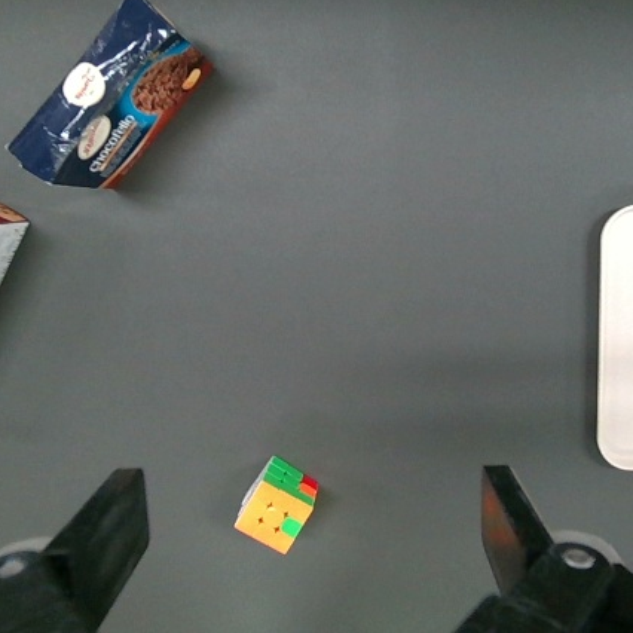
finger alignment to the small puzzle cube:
left by 5.3 centimeters and down by 20.7 centimeters
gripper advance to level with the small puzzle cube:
34.0 centimeters
